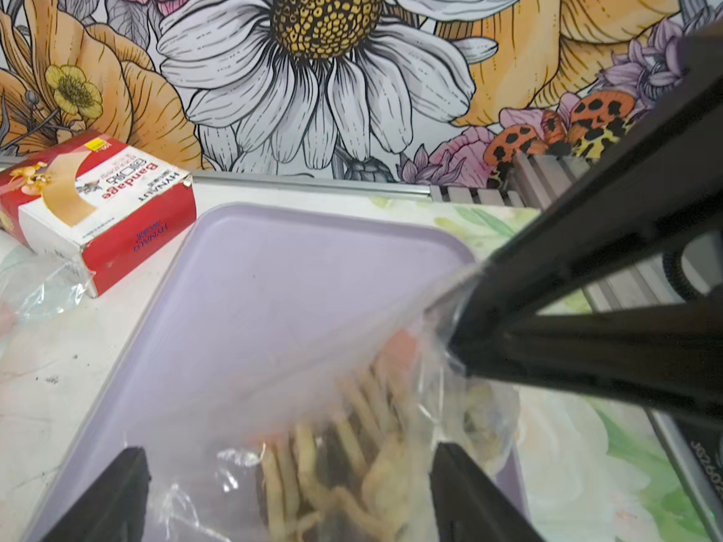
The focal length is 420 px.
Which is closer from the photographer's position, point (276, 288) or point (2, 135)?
point (276, 288)

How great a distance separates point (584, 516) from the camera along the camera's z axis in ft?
0.76

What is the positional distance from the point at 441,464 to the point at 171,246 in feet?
0.94

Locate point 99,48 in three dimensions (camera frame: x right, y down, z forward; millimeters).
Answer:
(-274, -218, 384)

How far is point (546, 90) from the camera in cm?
43.8

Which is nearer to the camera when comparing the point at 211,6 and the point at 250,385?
the point at 250,385

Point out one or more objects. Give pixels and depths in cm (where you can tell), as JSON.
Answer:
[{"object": "purple tray", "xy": [292, 274], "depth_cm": 31.4}, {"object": "plastic bag", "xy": [331, 474]}]

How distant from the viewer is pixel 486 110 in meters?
0.45

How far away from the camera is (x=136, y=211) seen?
283mm

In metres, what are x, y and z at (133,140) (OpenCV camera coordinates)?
(-0.273, -0.146, 0.455)

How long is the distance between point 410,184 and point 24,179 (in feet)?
1.18

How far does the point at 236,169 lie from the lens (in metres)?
0.48

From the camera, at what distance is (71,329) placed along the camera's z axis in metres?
0.26

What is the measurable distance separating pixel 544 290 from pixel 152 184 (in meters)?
0.30

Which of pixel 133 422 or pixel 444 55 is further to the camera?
pixel 444 55

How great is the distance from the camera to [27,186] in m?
0.29

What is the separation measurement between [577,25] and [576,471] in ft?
1.16

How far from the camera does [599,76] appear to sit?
1.420ft
